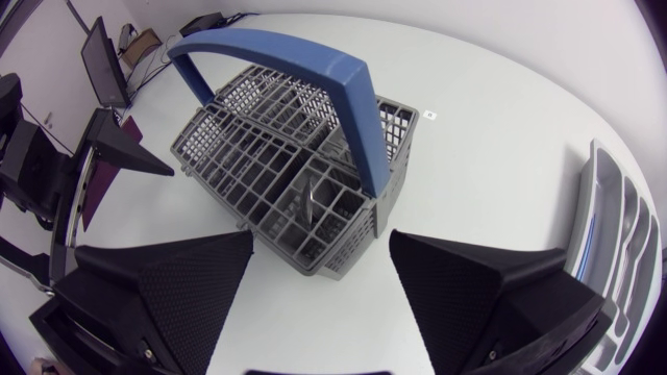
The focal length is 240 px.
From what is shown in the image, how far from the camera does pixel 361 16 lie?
51.6cm

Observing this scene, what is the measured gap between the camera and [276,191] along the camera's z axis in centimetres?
17.3

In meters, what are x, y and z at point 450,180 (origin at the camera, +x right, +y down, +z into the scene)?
(0.155, 0.006, 0.261)

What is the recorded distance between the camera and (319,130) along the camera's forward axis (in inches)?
7.35

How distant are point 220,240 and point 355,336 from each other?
20.4cm

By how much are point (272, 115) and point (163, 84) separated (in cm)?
68.5

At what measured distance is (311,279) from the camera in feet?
0.804

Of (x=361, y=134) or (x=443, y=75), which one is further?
(x=443, y=75)

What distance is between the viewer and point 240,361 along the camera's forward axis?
207 mm

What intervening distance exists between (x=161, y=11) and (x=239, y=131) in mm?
1698

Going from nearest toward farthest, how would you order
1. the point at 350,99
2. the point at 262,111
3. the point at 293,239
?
the point at 350,99 < the point at 293,239 < the point at 262,111

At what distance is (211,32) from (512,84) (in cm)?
46.0

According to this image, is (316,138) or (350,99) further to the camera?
(316,138)

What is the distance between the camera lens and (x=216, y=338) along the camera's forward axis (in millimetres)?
68

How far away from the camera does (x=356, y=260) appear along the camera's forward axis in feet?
0.791

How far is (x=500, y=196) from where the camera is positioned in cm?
23.3

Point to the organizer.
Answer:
(615,240)

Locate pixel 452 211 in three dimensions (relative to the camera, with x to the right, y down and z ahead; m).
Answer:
(0.149, 0.042, 0.243)
